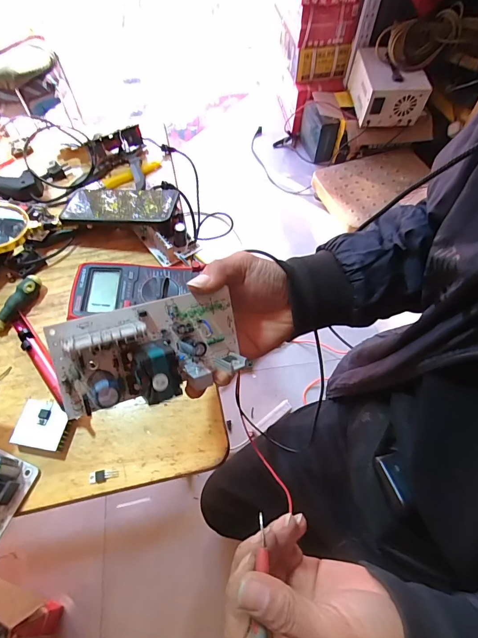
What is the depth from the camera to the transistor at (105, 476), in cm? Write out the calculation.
Edge pixels: (89, 478), (118, 473)
Actual size parallel to the image plane ≈ 3.2 cm
Size in the image = √((118 - 89)² + (478 - 473)²) = 29 px
Focal length ≈ 350 px
Distance = focal length · actual size / size in the image = 350 · 3.2 / 29 = 38.6 cm
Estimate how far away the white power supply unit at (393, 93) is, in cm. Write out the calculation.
Edge pixels: (347, 87), (431, 87)
Actual size parallel to the image plane ≈ 30.6 cm
Size in the image = 431 - 347 = 84 px
Distance = focal length · actual size / size in the image = 350 · 30.6 / 84 = 127.5 cm
